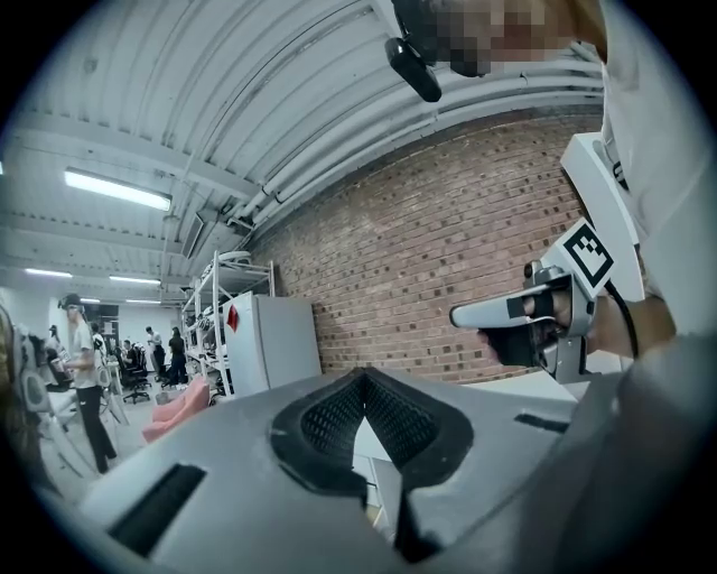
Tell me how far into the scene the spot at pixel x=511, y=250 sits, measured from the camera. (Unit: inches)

Looks like 31.2 in.

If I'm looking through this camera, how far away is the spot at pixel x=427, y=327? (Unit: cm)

I'd estimate 100.8 cm.

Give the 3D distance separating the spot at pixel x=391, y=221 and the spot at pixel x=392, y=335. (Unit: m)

approx 0.812 m

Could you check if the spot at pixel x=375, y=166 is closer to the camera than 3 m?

Yes.

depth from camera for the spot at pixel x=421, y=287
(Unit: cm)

I'd estimate 104.6 cm.

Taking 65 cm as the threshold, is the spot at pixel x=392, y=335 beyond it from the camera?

Yes.

